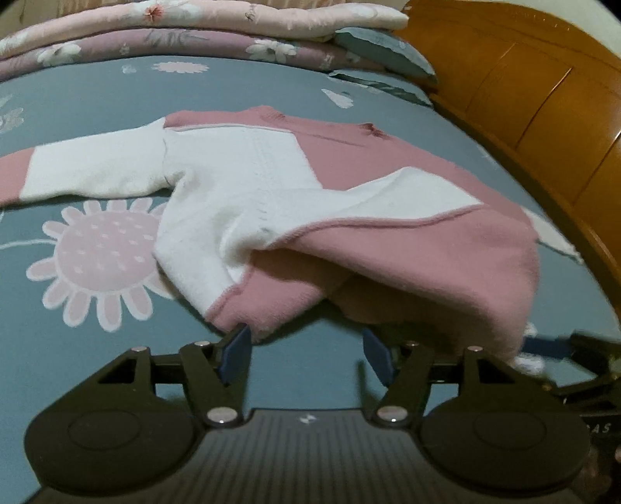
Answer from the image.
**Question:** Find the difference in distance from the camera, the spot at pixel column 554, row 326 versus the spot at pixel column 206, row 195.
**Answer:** 40 millimeters

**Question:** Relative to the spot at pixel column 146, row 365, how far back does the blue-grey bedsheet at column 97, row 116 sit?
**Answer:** 223 millimeters

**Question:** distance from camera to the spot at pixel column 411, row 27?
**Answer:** 1017 millimeters

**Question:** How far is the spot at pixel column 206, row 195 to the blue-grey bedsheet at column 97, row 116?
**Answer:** 285 millimeters

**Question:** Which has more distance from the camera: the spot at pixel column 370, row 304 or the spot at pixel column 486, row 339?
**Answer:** the spot at pixel column 370, row 304

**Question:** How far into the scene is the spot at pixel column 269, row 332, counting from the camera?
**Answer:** 163 millimeters

